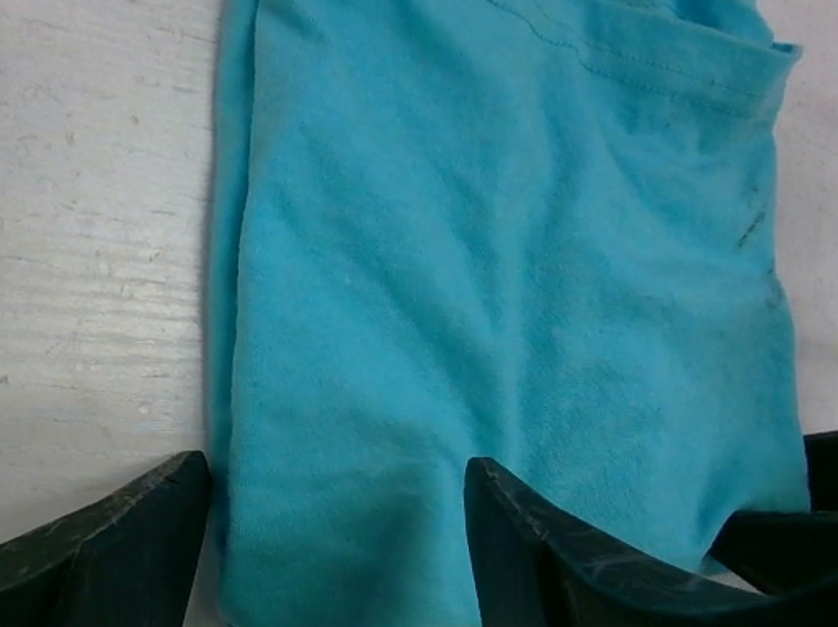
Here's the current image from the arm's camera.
if the hand moves 4 cm straight ahead, does it still fall short of the teal cloth @ (492, 227)
Answer yes or no.
yes
Is the teal cloth @ (492, 227) positioned to the left or right of the gripper in this frame?
right
